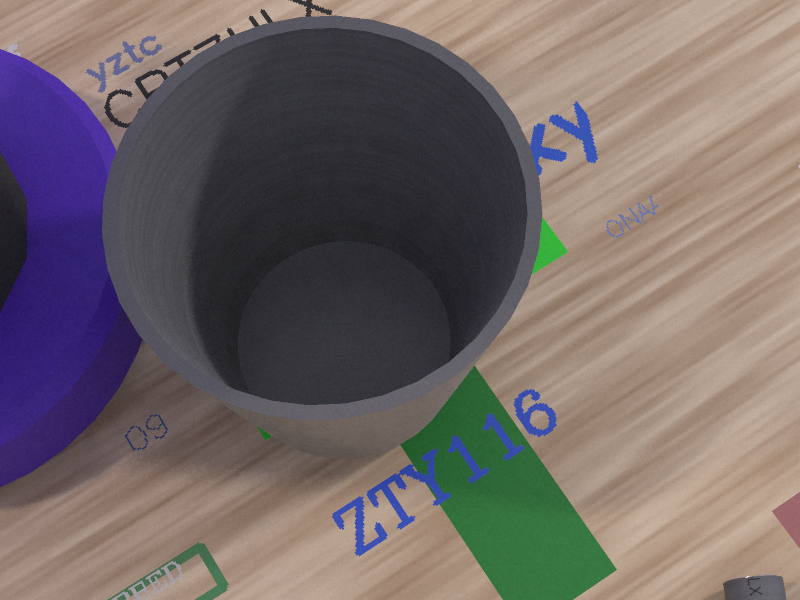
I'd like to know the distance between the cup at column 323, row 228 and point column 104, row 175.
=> 0.059 m
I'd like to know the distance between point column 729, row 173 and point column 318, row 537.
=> 0.151 m
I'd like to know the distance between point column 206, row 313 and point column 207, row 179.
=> 0.035 m
